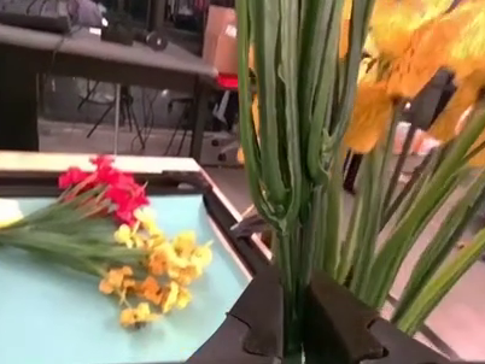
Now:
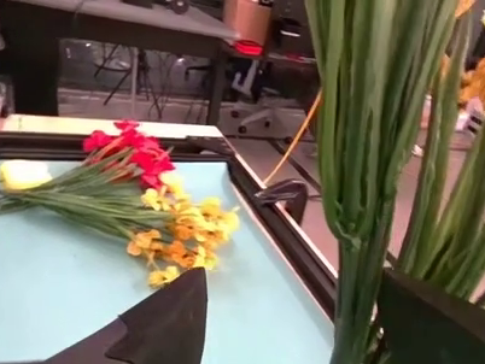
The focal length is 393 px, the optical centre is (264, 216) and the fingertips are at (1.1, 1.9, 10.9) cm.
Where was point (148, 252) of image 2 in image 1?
[120, 290]
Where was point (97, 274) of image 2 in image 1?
[66, 313]
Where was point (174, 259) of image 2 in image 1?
[146, 296]
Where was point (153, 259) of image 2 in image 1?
[125, 297]
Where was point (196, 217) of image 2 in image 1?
[168, 253]
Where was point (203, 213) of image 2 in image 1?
[176, 249]
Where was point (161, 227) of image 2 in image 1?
[134, 263]
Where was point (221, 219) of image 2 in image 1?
[194, 255]
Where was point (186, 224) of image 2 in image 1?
[159, 260]
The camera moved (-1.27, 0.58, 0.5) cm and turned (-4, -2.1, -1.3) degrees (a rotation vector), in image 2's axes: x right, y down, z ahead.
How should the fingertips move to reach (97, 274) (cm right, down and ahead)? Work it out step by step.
In image 1: (66, 313)
Lens distortion: small, but the parallax is too slight for a reliable depth
Depth by eye ≈ 32.7 cm
Right of the camera = (x - centre x) × depth / focal length = (97 - 264) × 32.7 / 393 = -13.9 cm
Down from the camera = (y - centre y) × depth / focal length = (274 - 216) × 32.7 / 393 = 4.8 cm
From the fingertips = (right, down, depth) - fingertips = (-13.9, 4.8, 32.7) - (1.1, 1.9, 10.9) = (-15.0, 2.9, 21.8) cm
Between the fingers? no
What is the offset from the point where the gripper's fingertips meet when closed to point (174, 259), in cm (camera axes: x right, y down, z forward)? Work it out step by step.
In image 1: (146, 296)
Lens distortion: small
With the camera's turn undone = (146, 296) rotated by (4, 2.1, 1.3) degrees = (161, 265)
Shift in x = 161 - 174 = -13 px
Pixels from centre = 161 - 264 = -103 px
Depth = (focal length × move right - pixels from centre × move ahead) / shift = (393 × (-1.27) - (-103) × 0.5) / (-13) = (-499.11 - (-51.5)) / (-13) = -447.61 / (-13) = 34.4 cm
Right of the camera = (x - centre x) × depth / focal length = (174 - 264) × 34.4 / 393 = -7.9 cm
Down from the camera = (y - centre y) × depth / focal length = (259 - 216) × 34.4 / 393 = 3.8 cm
From the fingertips = (right, down, depth) - fingertips = (-7.9, 3.8, 34.4) - (1.1, 1.9, 10.9) = (-9.0, 1.9, 23.5) cm
Between the fingers? no
